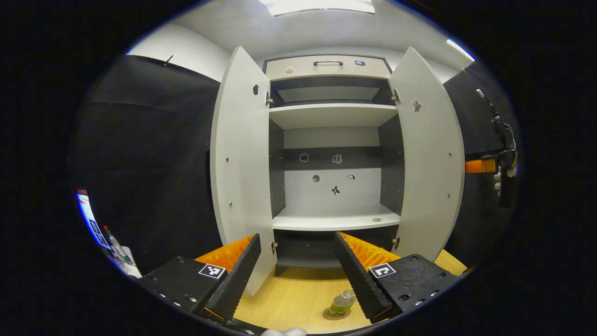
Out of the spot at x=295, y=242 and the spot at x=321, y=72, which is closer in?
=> spot at x=321, y=72
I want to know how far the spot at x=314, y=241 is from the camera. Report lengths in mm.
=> 677
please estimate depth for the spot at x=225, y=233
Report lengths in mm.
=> 231
